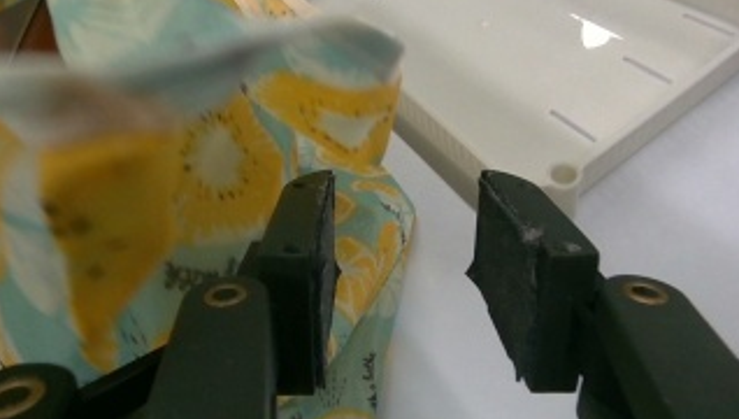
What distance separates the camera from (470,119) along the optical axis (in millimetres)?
326

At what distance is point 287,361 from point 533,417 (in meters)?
0.181

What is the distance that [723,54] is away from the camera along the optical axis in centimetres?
25.9

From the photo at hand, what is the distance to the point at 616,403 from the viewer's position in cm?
6.7

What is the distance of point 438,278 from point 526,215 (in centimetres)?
19.2

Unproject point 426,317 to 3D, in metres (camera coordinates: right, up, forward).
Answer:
(0.030, -0.056, 0.263)

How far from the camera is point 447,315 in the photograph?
26.1 cm

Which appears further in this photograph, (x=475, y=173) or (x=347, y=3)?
(x=347, y=3)

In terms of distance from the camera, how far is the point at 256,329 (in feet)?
0.216

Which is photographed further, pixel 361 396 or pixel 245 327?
pixel 361 396

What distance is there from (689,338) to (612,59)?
30.8 centimetres

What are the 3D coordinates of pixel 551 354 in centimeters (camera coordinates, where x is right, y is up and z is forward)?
(2.9, -2.3, 8.0)

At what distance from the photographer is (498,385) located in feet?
0.771

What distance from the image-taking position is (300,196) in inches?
3.80

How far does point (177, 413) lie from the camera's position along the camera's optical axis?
0.053 meters

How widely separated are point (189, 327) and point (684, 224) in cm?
26.3

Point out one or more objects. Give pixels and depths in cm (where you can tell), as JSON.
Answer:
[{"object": "cloth", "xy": [233, 152]}, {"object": "tray", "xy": [584, 33], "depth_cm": 34.2}]

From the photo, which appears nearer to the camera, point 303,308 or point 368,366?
point 303,308
